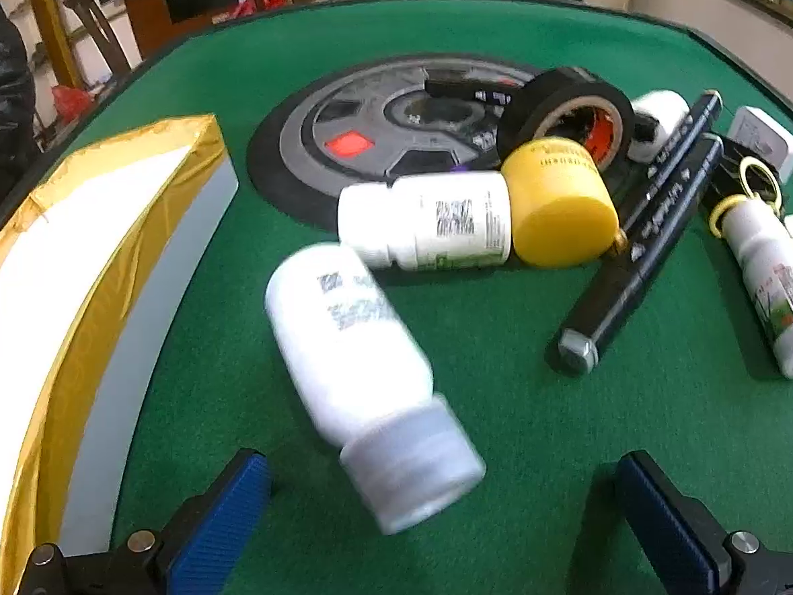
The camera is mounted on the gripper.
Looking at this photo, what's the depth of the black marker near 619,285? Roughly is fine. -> ~5 in
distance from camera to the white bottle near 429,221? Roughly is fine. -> ~5 in
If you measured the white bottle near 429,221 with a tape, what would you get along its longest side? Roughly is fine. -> ~2 in
